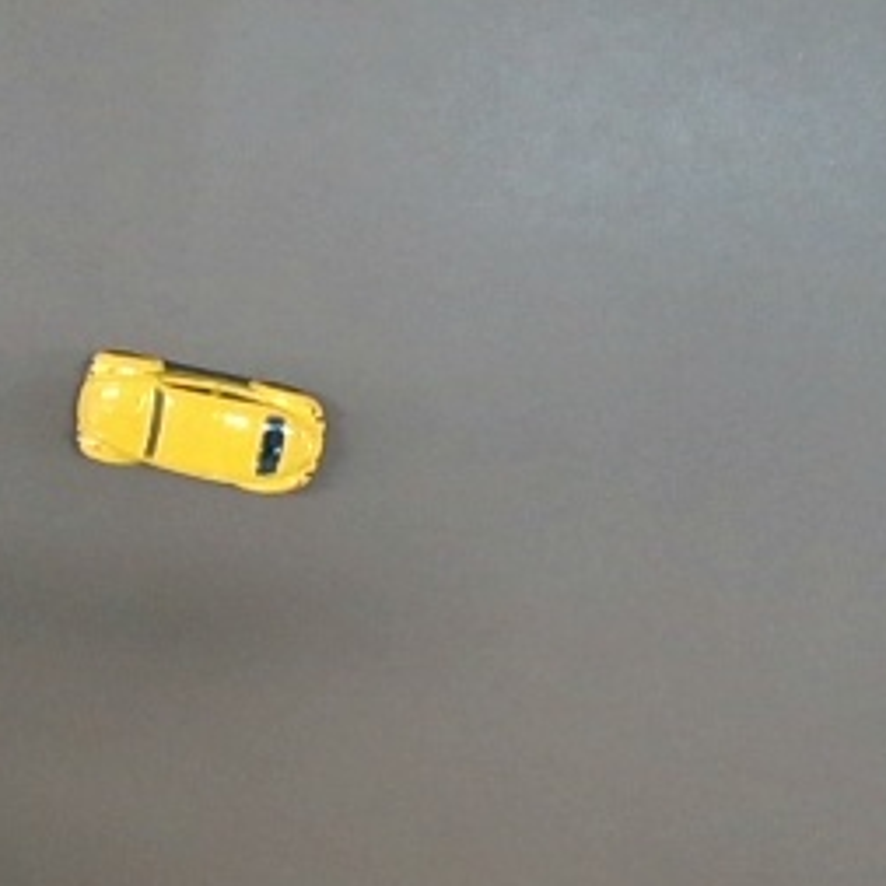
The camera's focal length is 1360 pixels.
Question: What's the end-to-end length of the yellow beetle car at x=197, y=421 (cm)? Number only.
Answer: 10.5

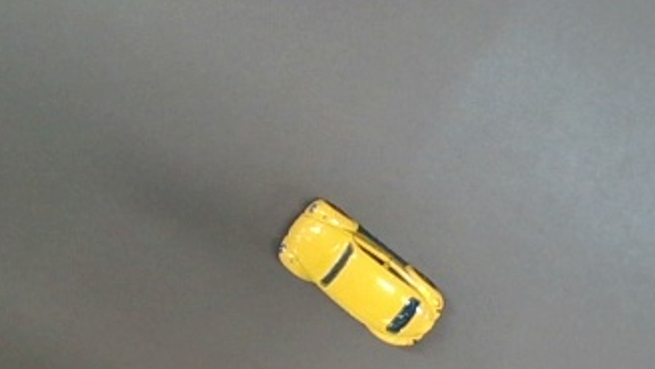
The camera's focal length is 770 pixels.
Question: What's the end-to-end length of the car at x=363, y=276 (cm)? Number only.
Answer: 10.2

